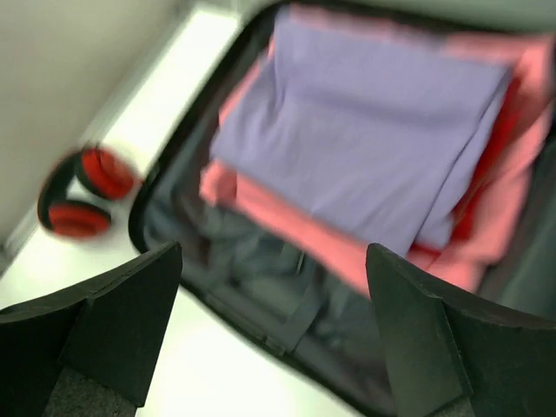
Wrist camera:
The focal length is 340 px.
Operator: Of the two, pixel [87, 99] and pixel [293, 354], which is closest to the camera?
Robot: pixel [293, 354]
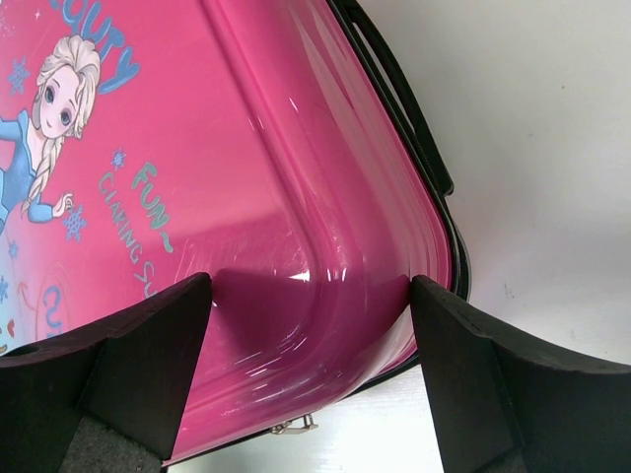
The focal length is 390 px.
Operator: Of the two, pixel [294, 252] and pixel [552, 159], which is closest to the camera?
Robot: pixel [294, 252]
